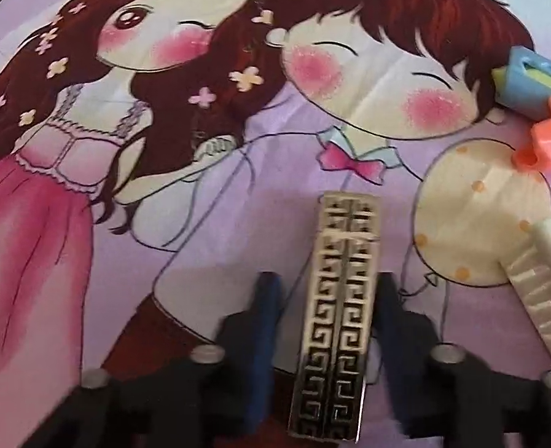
estimated depth of the spot at pixel (370, 104):
6in
est. distance the spot at pixel (128, 113) to the spot at pixel (212, 287):
3in
3D distance between the spot at pixel (370, 104) and the spot at pixel (292, 182):
2in
the spot at pixel (110, 138) depth (from camera):
6in
larger camera distance the spot at pixel (204, 407) or the spot at pixel (212, 287):
The spot at pixel (212, 287)
the spot at pixel (179, 255) range from camera:
5in
est. distance the spot at pixel (204, 407) to the spot at pixel (110, 138):
5in
the spot at pixel (128, 113) depth value:
6in
